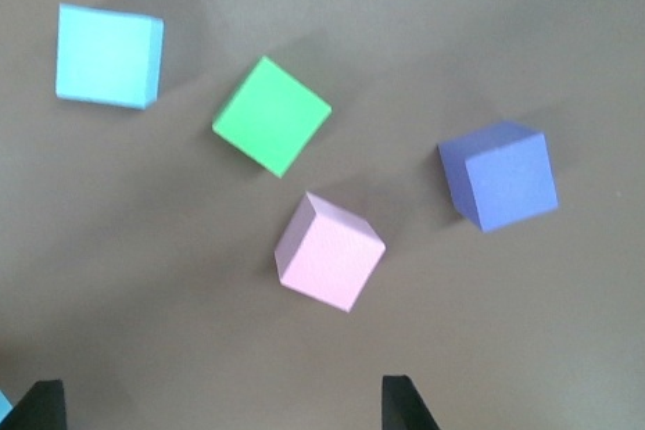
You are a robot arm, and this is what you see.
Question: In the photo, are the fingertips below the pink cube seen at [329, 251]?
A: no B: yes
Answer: B

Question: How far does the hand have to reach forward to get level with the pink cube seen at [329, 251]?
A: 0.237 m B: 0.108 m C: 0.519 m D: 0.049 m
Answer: A

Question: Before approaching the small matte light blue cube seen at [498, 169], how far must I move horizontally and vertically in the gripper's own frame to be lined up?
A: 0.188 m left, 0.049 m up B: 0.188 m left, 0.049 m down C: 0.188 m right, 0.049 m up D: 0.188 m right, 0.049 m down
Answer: C

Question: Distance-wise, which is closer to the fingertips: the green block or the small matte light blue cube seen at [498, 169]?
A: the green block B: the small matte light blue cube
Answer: A

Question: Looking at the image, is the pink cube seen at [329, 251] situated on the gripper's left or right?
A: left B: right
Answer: B

